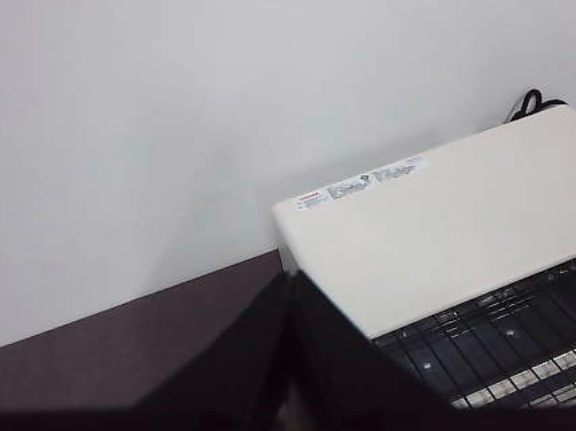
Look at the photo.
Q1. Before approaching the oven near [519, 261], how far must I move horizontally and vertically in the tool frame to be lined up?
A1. right 7.5 in / down 7.1 in

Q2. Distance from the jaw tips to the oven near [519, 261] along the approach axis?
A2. about 13.6 in

